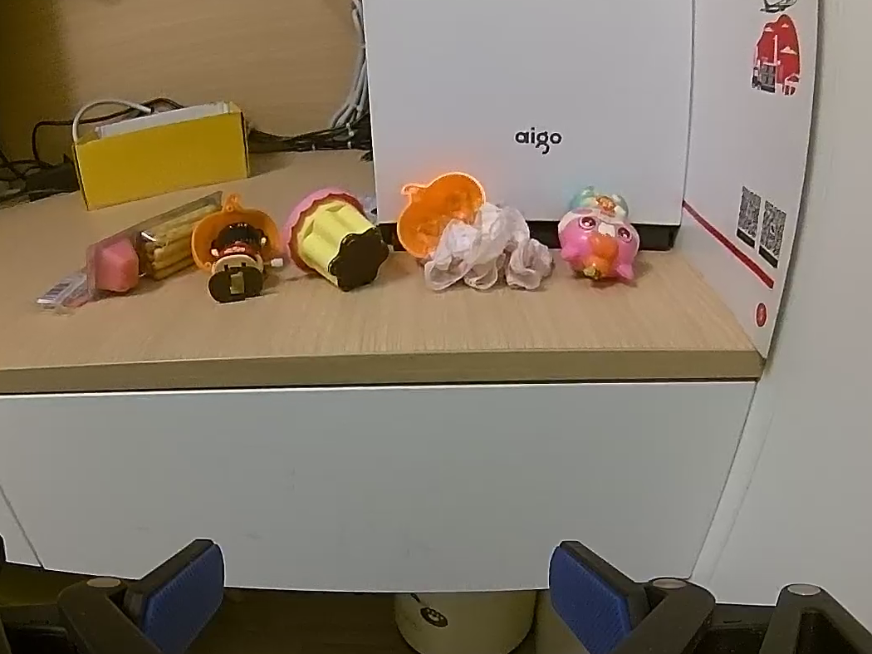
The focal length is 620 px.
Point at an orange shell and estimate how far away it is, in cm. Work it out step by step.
Position in the image: (457, 195)
Edges: (398, 237), (472, 176)
Size in pixels = √((472 − 398)² + (237 − 176)²) = 96 px
Actual size ≈ 5.9 cm
Distance = focal length × actual size / size in pixels = 620 × 5.9 / 96 = 38.1 cm
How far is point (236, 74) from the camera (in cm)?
72.0
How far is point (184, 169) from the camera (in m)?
0.61
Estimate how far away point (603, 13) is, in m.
0.31
